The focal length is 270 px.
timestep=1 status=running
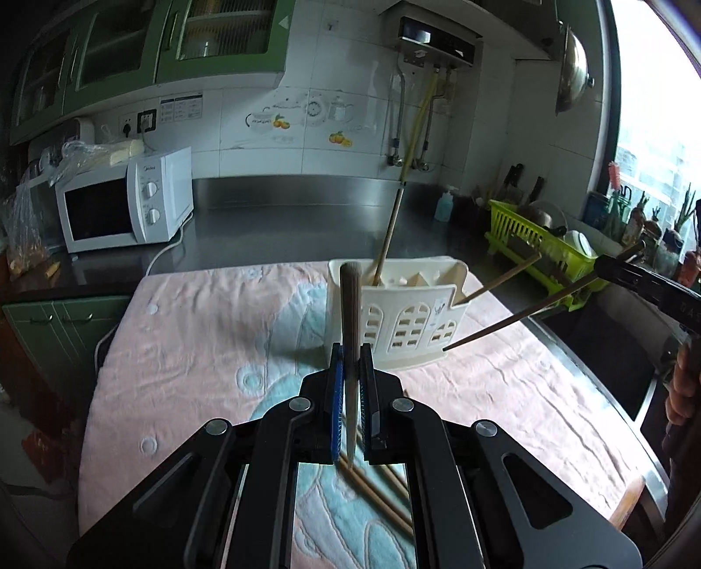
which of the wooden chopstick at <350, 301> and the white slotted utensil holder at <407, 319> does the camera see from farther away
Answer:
the white slotted utensil holder
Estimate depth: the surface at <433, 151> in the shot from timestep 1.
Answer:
1.10 meters
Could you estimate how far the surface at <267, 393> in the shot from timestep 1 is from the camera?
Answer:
0.31 meters
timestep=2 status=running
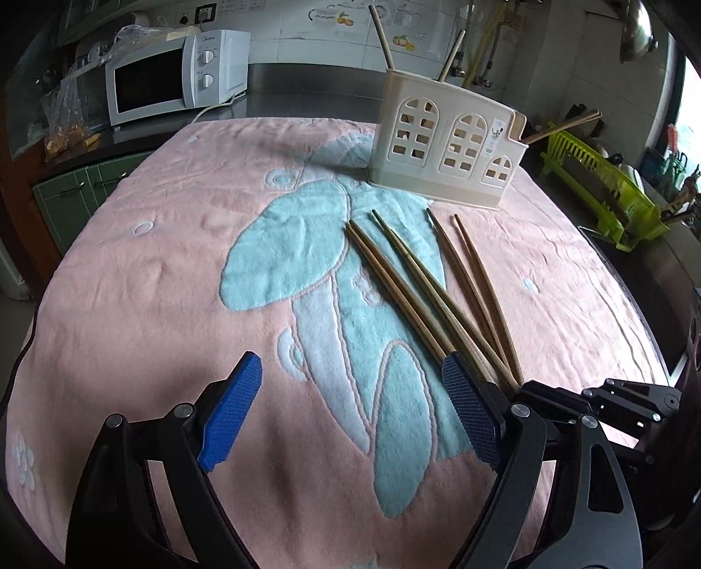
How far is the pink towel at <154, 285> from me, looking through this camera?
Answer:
0.17 meters
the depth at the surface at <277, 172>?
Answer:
0.30 meters
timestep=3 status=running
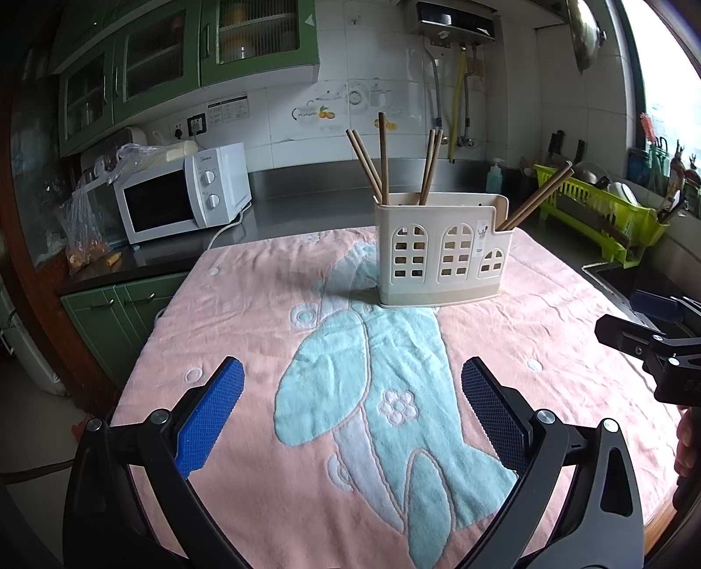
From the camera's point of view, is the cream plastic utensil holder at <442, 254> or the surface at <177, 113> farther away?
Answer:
the surface at <177, 113>
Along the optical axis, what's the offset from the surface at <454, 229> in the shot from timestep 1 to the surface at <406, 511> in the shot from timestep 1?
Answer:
-0.84 meters
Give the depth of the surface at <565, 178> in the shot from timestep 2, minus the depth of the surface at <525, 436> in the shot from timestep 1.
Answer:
0.31 meters
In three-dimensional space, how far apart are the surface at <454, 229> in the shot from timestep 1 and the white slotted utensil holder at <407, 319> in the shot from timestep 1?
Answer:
0.84 meters
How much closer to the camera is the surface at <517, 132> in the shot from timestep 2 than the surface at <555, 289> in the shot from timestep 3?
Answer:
0.09 meters
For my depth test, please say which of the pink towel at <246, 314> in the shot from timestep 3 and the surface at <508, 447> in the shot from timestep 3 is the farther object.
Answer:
the pink towel at <246, 314> in the shot from timestep 3
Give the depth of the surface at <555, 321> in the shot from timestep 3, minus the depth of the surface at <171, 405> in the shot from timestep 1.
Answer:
0.05 meters
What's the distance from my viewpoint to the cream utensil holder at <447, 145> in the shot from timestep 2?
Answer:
0.26 meters
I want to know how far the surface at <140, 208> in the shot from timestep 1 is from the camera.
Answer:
0.54 meters
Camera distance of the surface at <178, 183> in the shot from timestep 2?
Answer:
0.26 meters
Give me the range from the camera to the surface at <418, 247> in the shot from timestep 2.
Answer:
0.25 meters
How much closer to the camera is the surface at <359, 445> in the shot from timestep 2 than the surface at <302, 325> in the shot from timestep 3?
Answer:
0.22 meters
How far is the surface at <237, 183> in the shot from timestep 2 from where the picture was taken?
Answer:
0.28 meters
